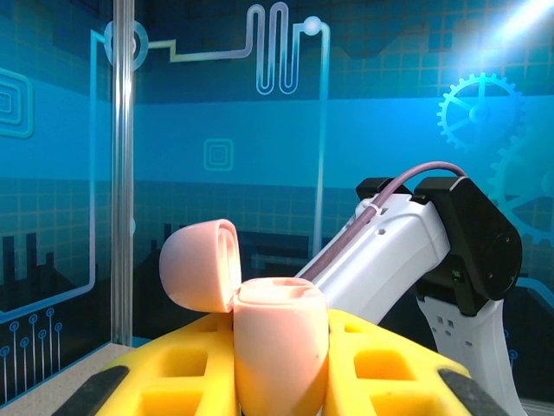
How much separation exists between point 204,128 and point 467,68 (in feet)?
1.873

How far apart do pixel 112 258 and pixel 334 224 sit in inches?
22.23

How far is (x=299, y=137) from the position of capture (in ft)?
2.445

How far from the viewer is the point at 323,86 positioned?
0.723 metres

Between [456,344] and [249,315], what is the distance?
31.7 centimetres

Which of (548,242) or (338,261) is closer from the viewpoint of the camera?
(338,261)

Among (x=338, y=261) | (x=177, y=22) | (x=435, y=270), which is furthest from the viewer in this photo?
(x=177, y=22)

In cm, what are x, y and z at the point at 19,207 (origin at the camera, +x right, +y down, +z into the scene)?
(-48.2, 0.0, 62.4)

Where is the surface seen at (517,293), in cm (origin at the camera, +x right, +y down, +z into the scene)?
(47.1, 16.8, 65.4)

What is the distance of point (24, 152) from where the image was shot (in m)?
0.627

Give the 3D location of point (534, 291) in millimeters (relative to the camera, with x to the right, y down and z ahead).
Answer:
(499, 163, 646)

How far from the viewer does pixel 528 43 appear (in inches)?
24.54

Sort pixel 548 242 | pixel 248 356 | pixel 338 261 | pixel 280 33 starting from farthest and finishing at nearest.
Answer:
pixel 280 33, pixel 548 242, pixel 338 261, pixel 248 356

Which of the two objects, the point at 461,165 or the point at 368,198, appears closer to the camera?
the point at 368,198

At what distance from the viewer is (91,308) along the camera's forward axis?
0.800 m

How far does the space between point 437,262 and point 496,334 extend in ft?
0.407

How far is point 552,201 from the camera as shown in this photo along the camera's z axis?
63.1 cm

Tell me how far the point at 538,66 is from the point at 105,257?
3.342 ft

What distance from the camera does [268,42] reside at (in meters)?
0.746

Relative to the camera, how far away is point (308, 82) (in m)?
0.731

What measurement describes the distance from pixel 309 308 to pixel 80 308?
86.9 centimetres

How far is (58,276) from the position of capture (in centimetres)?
71.1
